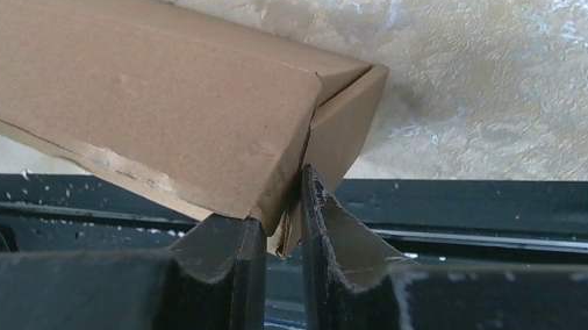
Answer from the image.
> Is the paper box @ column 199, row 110 to the gripper's left or to its right?
left
